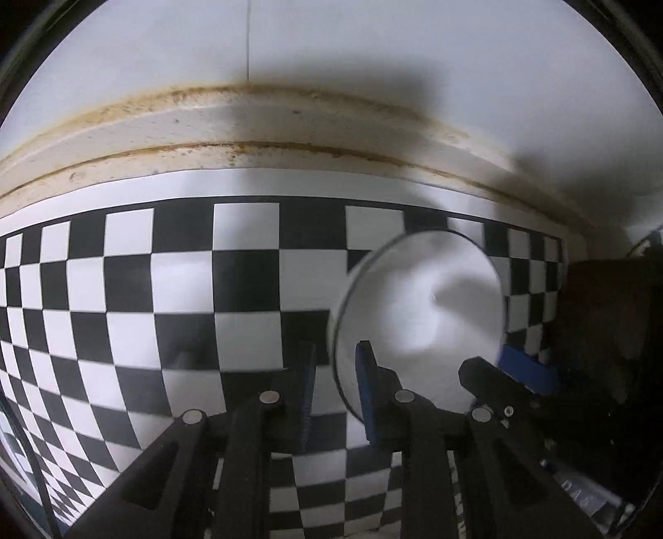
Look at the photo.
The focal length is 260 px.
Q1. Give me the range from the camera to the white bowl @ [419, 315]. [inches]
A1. 7 in.

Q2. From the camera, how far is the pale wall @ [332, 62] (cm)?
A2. 10 cm.

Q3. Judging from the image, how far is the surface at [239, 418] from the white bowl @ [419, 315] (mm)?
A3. 135 mm.

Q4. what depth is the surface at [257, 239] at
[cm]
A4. 15 cm.

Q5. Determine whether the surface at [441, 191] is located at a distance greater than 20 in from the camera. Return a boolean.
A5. False

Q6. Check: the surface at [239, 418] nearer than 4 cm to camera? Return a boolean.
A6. False

